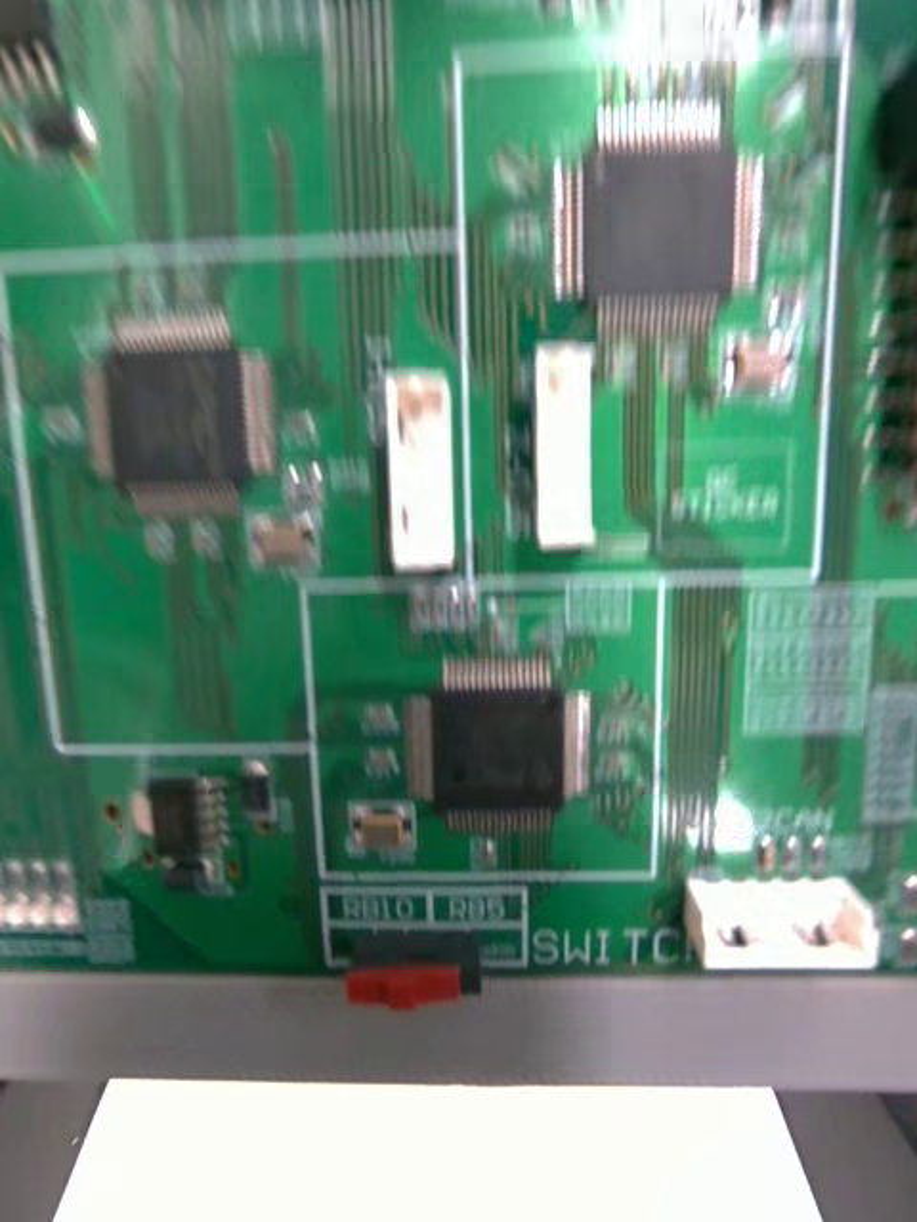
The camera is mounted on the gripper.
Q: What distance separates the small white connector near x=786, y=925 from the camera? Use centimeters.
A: 5.5
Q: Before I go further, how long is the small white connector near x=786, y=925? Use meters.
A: 0.013
